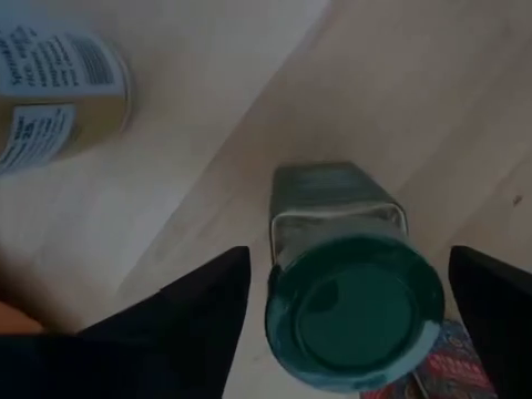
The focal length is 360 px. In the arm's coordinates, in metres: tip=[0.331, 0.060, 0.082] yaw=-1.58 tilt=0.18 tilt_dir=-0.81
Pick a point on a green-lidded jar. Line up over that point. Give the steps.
Green-lidded jar: pixel (356, 300)
Spot straight below the gripper: (351, 260)
Gap right in the picture ~ -0.005 m
Gap up in the picture ~ 0.001 m
Picture right, in the arm's axes = (cos(yaw), sin(yaw)) = (cos(-1.58), sin(-1.58)) = (-0.009, -1.000)
Picture up, in the arm's axes = (-sin(yaw), cos(yaw)) = (1.000, -0.009)
Move = gap right * picture right + gap up * picture up = -0.005 * (-0.009, -1.000) + 0.001 * (1.000, -0.009) = (0.001, 0.005) m
Goal = tip + move = (0.331, 0.060) + (0.001, 0.005) = (0.332, 0.065) m
Length of the move = sqrt(0.001**2 + 0.005**2) = 0.005 m
Lined up to begin with (within 0.02 m)? 0.005 < 0.02, so yes
